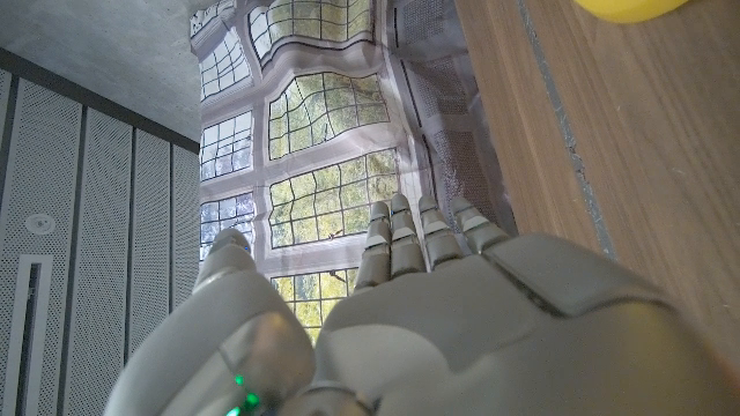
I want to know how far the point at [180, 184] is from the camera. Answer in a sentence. The photo places the point at [180, 184] at a depth of 153.2 cm.
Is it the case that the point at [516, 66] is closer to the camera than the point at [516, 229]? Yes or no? Yes
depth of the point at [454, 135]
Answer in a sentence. In camera coordinates, the point at [454, 135] has a depth of 55.7 cm.
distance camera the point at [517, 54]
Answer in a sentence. The distance from the camera to the point at [517, 54] is 37.2 cm.
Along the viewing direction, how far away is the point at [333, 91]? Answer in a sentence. The point at [333, 91] lies at roughly 61.1 cm from the camera.
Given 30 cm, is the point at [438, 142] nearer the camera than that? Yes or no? No
